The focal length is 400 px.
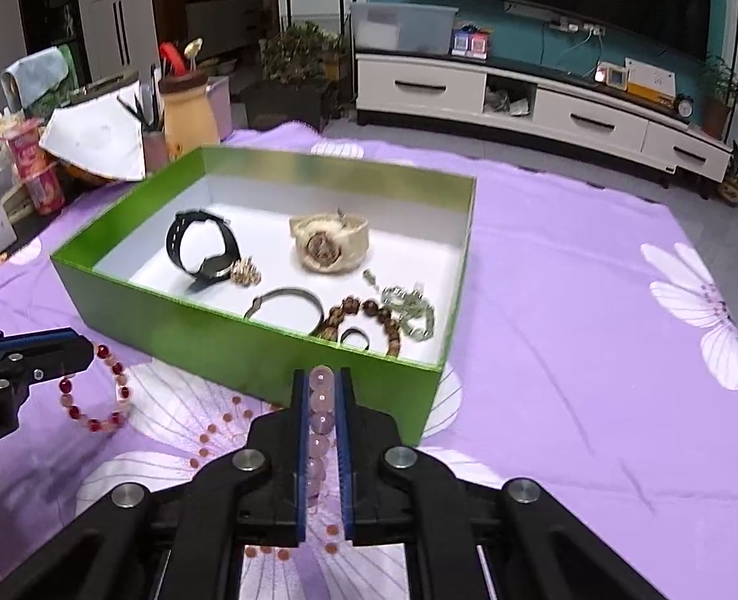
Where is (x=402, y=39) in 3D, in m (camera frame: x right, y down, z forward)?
(0.187, -1.182, 1.543)

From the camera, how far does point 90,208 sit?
40.9 cm

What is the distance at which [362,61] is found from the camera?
1.601m

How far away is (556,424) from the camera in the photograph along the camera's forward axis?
23.0 centimetres

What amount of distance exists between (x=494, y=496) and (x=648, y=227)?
0.509 meters

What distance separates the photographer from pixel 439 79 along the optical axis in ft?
5.228

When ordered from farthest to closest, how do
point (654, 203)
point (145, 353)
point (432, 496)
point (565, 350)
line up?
point (654, 203), point (565, 350), point (145, 353), point (432, 496)

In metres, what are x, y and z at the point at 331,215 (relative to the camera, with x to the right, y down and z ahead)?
(-0.034, -0.076, 0.352)

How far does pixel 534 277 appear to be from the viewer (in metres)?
0.339

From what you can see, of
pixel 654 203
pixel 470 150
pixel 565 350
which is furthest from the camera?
pixel 470 150

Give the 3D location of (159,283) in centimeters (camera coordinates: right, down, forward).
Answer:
(-18.1, -1.3, 31.2)

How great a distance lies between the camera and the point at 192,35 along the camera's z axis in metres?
2.362

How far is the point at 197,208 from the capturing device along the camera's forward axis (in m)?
0.387

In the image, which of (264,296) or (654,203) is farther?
(654,203)

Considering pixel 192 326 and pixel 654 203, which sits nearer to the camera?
pixel 192 326

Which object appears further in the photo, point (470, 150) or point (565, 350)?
point (470, 150)

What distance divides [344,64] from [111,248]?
74.75 inches

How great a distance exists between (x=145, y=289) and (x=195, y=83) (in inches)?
12.40

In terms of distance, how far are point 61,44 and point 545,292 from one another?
4.509 m

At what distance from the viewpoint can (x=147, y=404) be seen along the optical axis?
0.743 feet

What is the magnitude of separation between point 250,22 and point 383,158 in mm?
3659

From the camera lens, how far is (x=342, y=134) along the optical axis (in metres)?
1.761

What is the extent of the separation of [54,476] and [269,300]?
0.209 metres
